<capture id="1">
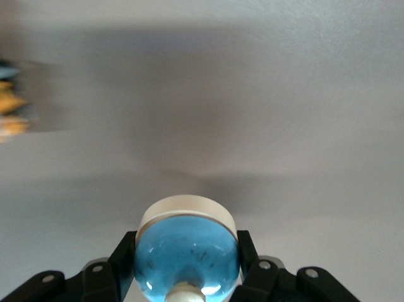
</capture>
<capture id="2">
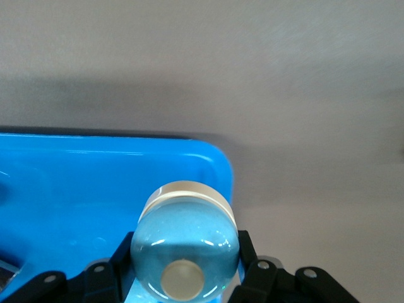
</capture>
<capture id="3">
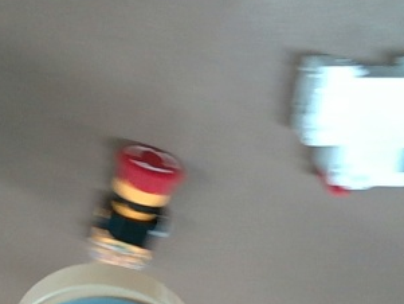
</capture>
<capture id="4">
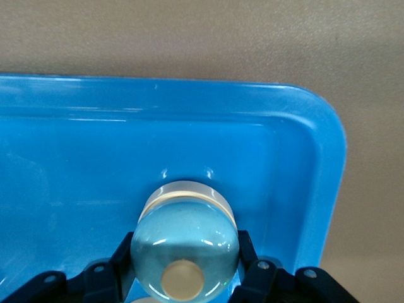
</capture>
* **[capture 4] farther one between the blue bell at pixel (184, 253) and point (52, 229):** Point (52, 229).
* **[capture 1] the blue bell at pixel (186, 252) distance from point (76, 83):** 11.8 centimetres.
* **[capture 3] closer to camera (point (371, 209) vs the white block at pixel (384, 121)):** The white block at pixel (384, 121).
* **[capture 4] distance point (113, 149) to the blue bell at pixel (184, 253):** 7.1 centimetres.
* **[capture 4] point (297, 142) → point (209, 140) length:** 4.8 centimetres.
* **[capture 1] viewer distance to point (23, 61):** 14.3 centimetres.
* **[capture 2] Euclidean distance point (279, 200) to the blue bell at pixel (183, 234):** 17.2 centimetres.
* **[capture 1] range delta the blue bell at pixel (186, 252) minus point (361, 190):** -6.1 centimetres.
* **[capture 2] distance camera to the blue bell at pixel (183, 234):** 11.7 centimetres.
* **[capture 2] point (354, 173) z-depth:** 25.4 centimetres.
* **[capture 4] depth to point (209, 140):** 14.1 centimetres.
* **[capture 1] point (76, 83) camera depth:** 14.8 centimetres.
